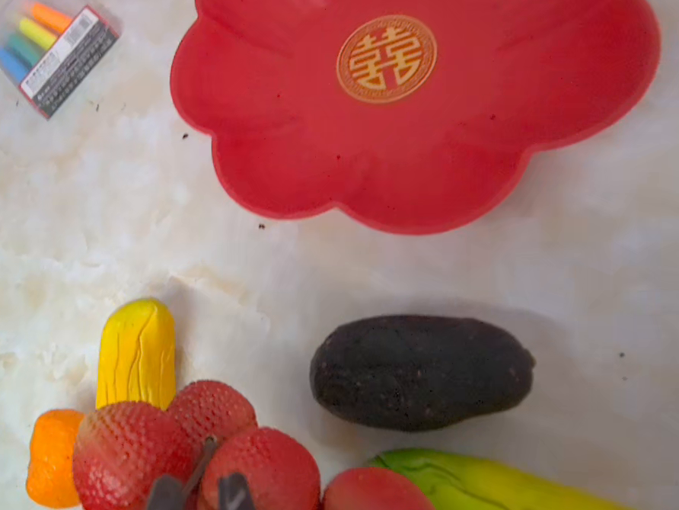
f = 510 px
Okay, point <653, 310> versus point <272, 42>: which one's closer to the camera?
Point <653, 310> is the nearer one.
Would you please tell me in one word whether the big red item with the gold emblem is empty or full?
Empty
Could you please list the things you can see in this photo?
I can see a red scalloped dish, a pack of coloured pens, a dark oval fruit-like object, red bumpy fruits, an orange object, a yellow object, a long yellow-green object and part of a gripper.
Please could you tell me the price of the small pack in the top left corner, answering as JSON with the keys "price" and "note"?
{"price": null, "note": "Sorry, the price can't be told from this photo."}
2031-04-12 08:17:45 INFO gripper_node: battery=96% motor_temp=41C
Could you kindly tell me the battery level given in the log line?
The battery level in the log line is 96%.
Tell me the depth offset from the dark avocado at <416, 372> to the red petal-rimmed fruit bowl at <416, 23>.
Roughly 9.9cm farther from the camera.
